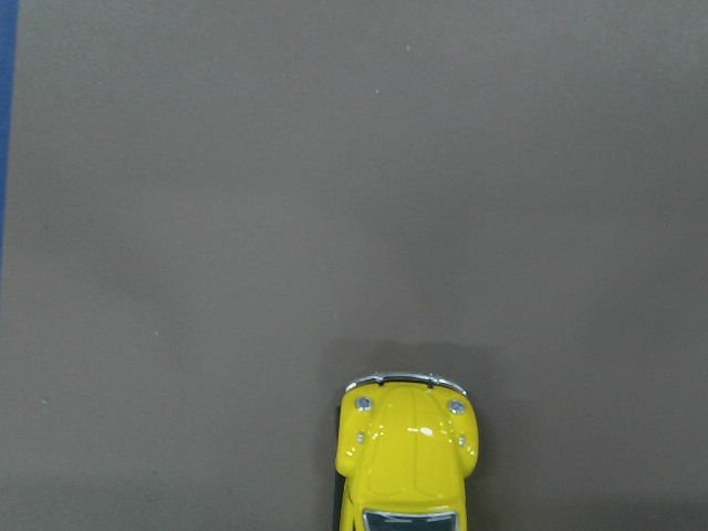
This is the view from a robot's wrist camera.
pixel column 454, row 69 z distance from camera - 18.9 centimeters.
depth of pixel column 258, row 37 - 18.5 centimeters.
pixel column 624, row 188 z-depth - 19.5 centimeters.
